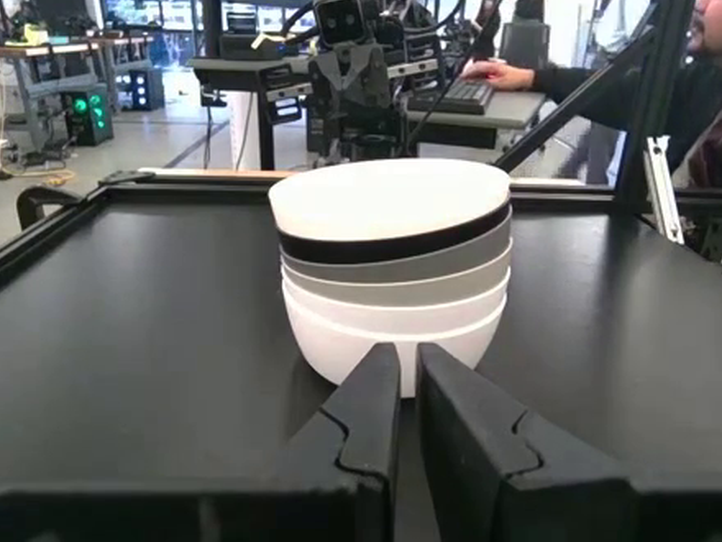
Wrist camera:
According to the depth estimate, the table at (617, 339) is 42.6 centimeters from the camera.
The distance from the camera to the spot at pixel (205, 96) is 136.1 centimeters.
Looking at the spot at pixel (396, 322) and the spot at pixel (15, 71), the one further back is the spot at pixel (15, 71).
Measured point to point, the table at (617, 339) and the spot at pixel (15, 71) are 489.8 centimeters apart.
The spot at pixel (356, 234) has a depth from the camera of 29.6 centimeters.
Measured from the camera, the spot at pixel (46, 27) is 428.2 centimeters away.
